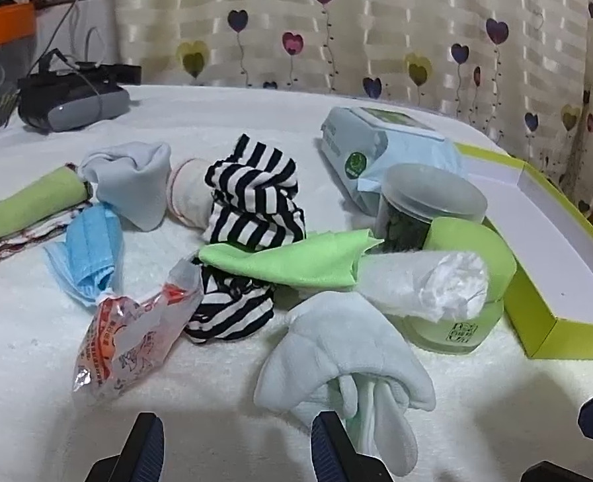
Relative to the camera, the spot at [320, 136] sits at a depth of 18 inches.
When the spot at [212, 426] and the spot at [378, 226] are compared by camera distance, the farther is the spot at [378, 226].
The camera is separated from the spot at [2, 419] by 5 inches.
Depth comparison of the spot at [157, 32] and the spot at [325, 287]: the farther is the spot at [157, 32].
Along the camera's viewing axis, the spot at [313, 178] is 14 inches out.
